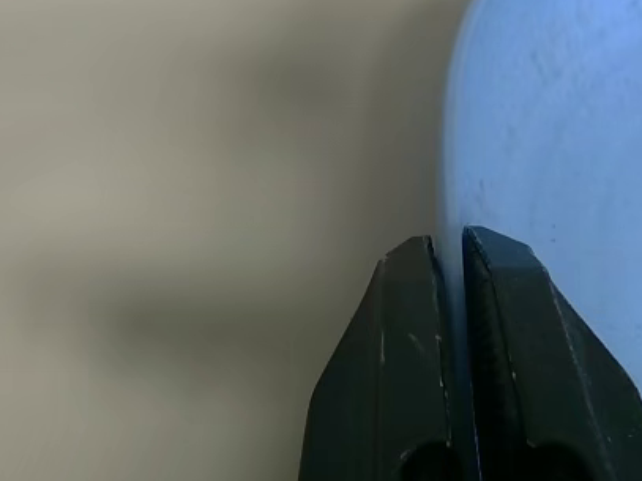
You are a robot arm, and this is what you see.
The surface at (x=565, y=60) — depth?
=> 12.4 cm
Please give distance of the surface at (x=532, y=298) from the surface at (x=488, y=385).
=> 1.2 cm
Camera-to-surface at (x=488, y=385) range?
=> 7.0 cm
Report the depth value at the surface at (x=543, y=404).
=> 6.2 cm
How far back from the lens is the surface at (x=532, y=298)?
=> 7.3 cm
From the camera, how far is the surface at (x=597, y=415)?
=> 6.1 cm
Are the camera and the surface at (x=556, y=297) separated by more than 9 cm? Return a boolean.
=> false
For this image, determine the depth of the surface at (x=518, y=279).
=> 7.6 cm
